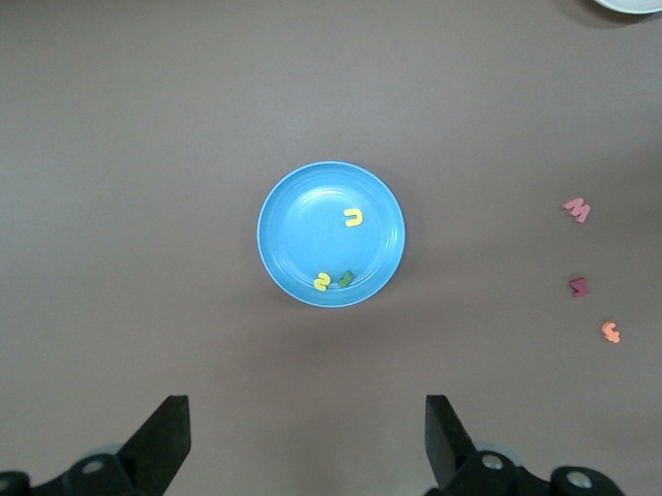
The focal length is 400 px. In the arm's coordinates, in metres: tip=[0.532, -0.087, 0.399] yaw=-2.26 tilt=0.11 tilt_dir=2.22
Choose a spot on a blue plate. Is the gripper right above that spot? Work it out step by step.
Blue plate: pixel (306, 240)
Spot straight below the gripper: (334, 241)
Gap right in the image ≈ -0.038 m
Gap up in the image ≈ 0.002 m
Image right, in the arm's axes = (cos(yaw), sin(yaw)) = (cos(-2.26), sin(-2.26)) = (-0.636, -0.772)
Image up, in the arm's axes = (-sin(yaw), cos(yaw)) = (0.772, -0.636)
Move = gap right · image right + gap up · image up = -0.038 · (-0.636, -0.772) + 0.002 · (0.772, -0.636) = (0.026, 0.028) m
Goal = tip + move = (0.532, -0.087) + (0.026, 0.028) = (0.558, -0.059) m
Length of the move = √(0.026² + 0.028²) = 0.038 m
Lined up (within 0.02 m)? 0.038 ≥ 0.02, so no
